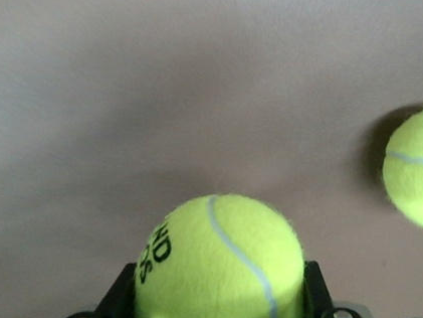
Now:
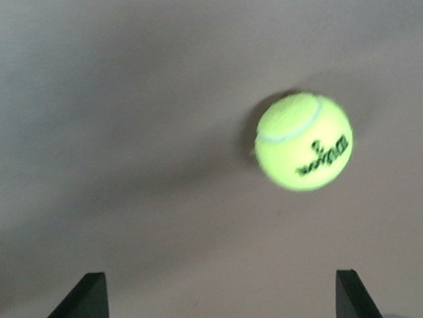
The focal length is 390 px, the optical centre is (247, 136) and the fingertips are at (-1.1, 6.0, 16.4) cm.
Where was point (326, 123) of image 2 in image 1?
out of view
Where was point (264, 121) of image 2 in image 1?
[405, 135]
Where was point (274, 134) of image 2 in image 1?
out of view
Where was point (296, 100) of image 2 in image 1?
out of view
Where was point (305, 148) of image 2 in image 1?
out of view
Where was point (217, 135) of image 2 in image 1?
[325, 153]
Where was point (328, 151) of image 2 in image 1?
out of view
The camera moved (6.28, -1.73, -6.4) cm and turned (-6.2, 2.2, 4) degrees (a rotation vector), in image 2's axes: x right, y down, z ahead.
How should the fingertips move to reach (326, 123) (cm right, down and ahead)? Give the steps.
Match in image 1: out of view, so can't triangulate
Estimated depth ~ 25.3 cm
Right of the camera = (x - centre x) * depth / focal length = (326 - 247) * 25.3 / 390 = 5.1 cm
Down from the camera = (y - centre y) * depth / focal length = (123 - 136) * 25.3 / 390 = -0.8 cm
Offset = (right, down, depth) - fingertips = (5.1, -0.8, 25.3) - (-1.1, 6.0, 16.4) = (6.2, -6.8, 8.9) cm
Would the fingertips close on that exact spot? no
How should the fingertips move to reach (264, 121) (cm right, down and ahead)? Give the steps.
Match in image 1: (405, 135)
Lens distortion: small
Corrected for the turn = (405, 135) rotated by (6.2, -2.2, -4) degrees = (387, 83)
Disparity in x = 387 - 264 = 123 px
Pixels from centre = 387 - 247 = 140 px
Depth = (focal length * move right - pixels from centre * move ahead) / disparity = (390 * 6.28 - 140 * (-6.4)) / 123 = (2449.2 - (-896)) / 123 = 3345.2 / 123 = 27.2 cm
Right of the camera = (x - centre x) * depth / focal length = (264 - 247) * 27.2 / 390 = 1.2 cm
Down from the camera = (y - centre y) * depth / focal length = (121 - 136) * 27.2 / 390 = -1.0 cm
Offset = (right, down, depth) - fingertips = (1.2, -1.0, 27.2) - (-1.1, 6.0, 16.4) = (2.3, -7.0, 10.8) cm
Would the fingertips close on that exact spot? no
